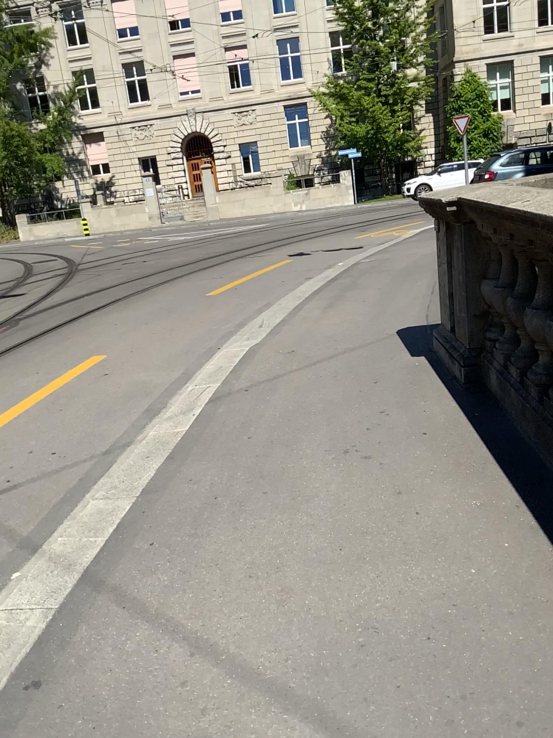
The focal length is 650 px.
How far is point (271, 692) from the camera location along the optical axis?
1755mm

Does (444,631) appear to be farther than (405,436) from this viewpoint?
No

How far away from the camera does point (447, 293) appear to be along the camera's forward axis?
3.87 meters

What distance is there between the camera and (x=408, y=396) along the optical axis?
147 inches

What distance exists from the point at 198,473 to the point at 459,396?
1.55 m

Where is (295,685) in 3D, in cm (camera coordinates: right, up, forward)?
(5, -86, 176)

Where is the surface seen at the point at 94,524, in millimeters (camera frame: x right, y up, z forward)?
(-781, -670, 2794)

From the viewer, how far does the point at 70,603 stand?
229 cm

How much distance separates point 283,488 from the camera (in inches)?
113

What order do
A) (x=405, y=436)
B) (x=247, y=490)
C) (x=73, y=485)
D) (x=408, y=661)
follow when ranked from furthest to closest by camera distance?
(x=73, y=485), (x=405, y=436), (x=247, y=490), (x=408, y=661)

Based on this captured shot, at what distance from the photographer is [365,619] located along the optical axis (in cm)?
198

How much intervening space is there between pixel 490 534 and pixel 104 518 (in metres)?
1.61

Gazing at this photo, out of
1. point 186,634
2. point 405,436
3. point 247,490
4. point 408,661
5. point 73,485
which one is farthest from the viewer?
point 73,485

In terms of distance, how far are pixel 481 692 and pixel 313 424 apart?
196cm

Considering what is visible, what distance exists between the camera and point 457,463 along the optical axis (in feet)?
9.47

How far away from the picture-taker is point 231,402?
13.0 feet

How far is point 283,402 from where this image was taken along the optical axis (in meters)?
3.86

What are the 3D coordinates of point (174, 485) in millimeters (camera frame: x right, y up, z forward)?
(-480, -545, 3044)

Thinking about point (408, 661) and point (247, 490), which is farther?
point (247, 490)

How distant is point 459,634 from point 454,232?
7.74 ft

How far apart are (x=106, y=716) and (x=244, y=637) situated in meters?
0.44

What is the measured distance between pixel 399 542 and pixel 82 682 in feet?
3.73

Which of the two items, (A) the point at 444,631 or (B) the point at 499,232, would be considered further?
(B) the point at 499,232
